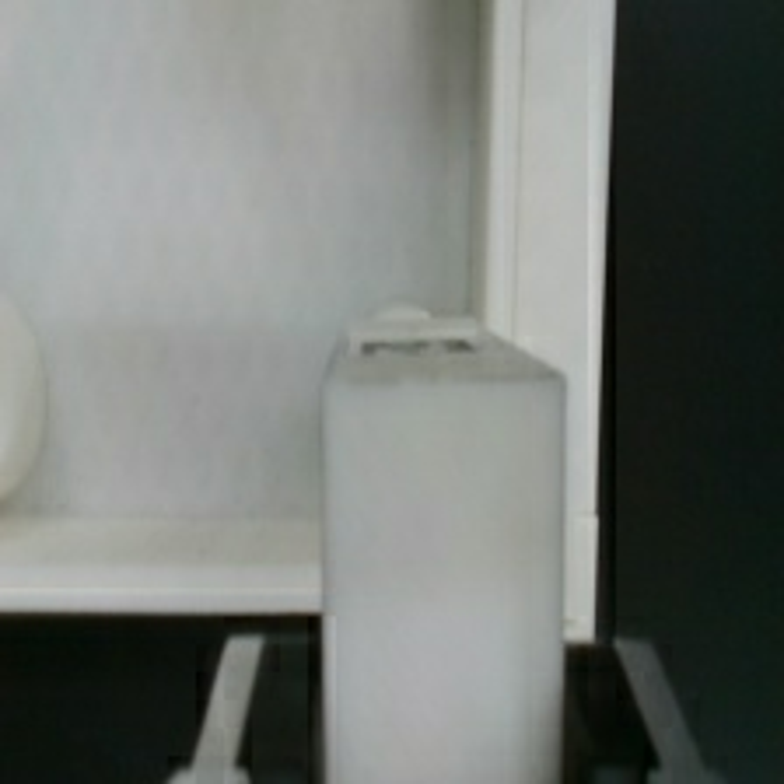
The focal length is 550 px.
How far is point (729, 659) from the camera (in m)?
0.16
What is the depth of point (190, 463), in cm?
15.9
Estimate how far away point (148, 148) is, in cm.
15.3
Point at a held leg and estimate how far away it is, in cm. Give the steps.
Location: (449, 526)
Opposite edges: (323, 546), (561, 546)
Apparent size = 561 - 323 = 238 px
True size ~ 2.9 cm
Distance from the camera = focal length * true size / apparent size = 550 * 2.9 / 238 = 6.7 cm
